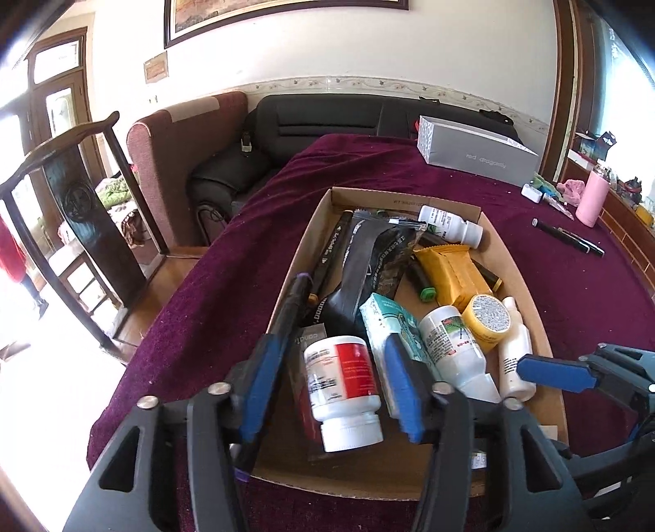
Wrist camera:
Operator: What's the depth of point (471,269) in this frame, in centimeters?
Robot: 19.9 centimetres
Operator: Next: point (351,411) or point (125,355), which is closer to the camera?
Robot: point (351,411)
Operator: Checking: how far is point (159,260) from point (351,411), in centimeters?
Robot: 79.8 centimetres
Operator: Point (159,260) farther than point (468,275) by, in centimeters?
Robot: 47.8 centimetres
